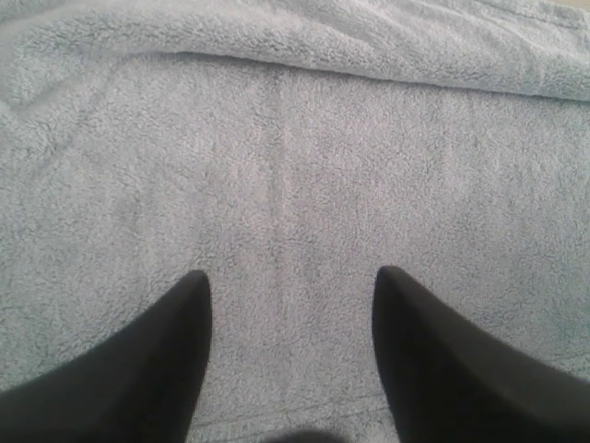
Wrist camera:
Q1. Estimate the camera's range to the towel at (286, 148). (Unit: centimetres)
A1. 23.3 cm

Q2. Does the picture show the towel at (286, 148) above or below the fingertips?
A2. above

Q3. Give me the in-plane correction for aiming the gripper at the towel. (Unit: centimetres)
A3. 0.5 cm to the left and 1.5 cm up

